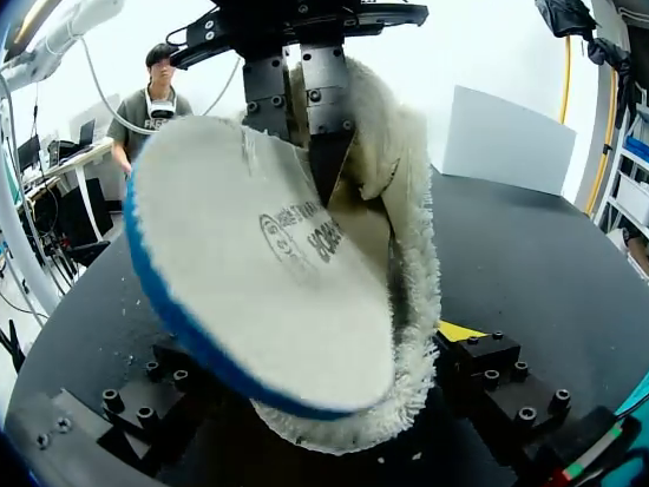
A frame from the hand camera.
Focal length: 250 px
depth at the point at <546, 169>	30.1 cm
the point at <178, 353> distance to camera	6.6 cm
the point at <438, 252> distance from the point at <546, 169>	36.4 cm
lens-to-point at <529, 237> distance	19.9 cm
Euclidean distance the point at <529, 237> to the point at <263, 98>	27.2 cm
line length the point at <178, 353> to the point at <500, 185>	44.2 cm
